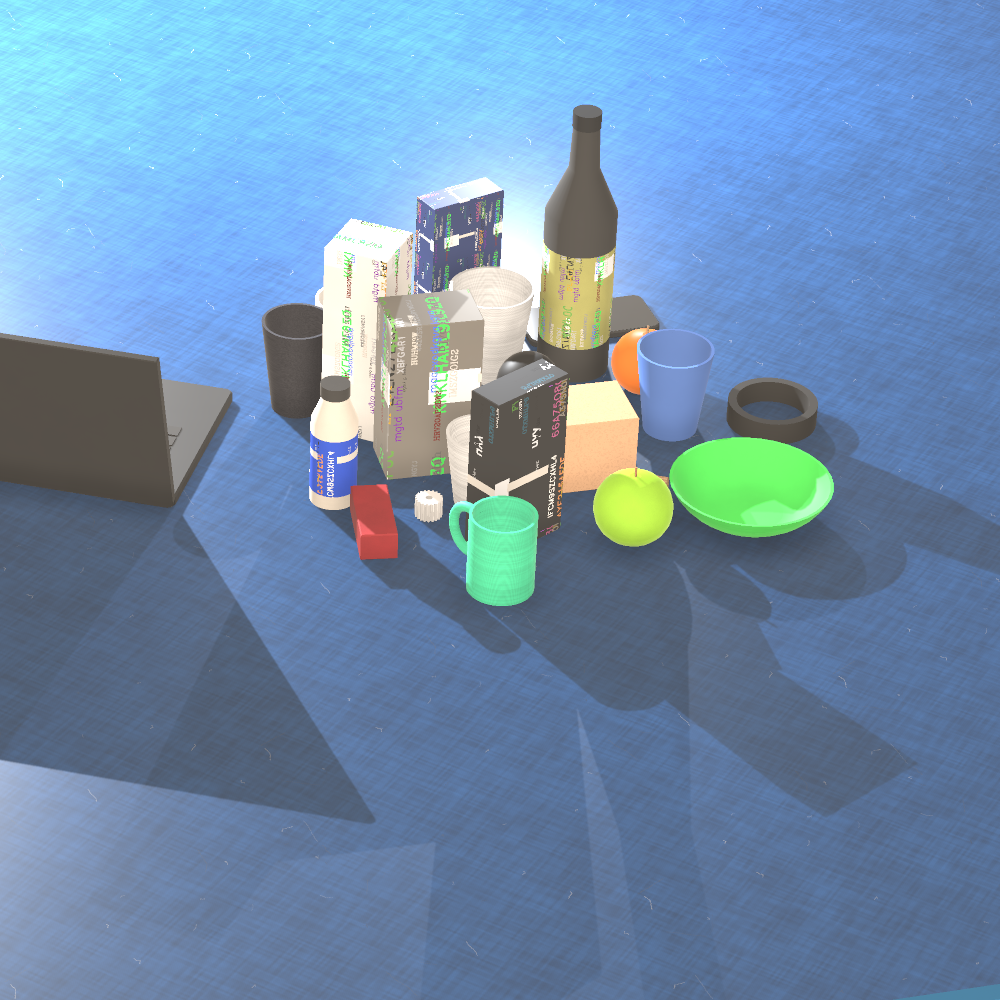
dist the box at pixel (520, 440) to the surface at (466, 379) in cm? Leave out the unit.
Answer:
15
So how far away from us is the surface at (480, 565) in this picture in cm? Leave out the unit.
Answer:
367
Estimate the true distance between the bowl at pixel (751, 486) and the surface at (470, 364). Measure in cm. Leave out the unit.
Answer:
31
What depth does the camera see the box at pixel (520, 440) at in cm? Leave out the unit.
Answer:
370
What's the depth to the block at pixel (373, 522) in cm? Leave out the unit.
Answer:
375
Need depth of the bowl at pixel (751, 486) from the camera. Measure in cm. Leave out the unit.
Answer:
388
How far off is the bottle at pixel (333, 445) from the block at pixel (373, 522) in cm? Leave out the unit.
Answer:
9
